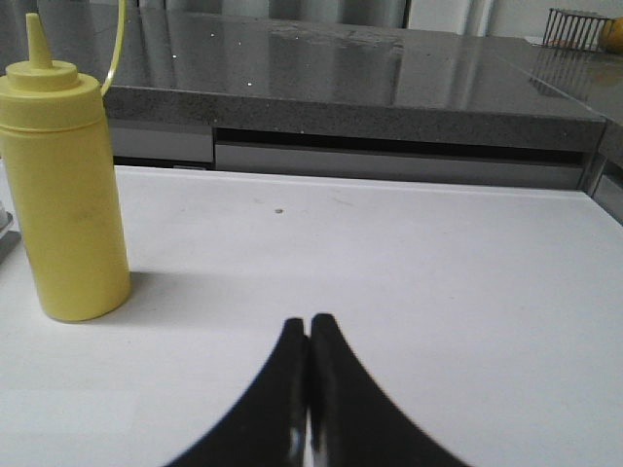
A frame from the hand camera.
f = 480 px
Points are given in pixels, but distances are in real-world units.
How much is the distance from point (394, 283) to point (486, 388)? Approx. 4.6 inches.
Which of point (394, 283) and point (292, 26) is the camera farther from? Point (292, 26).
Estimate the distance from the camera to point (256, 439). Approx. 2.6 inches.
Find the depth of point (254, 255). Approx. 17.2 inches.
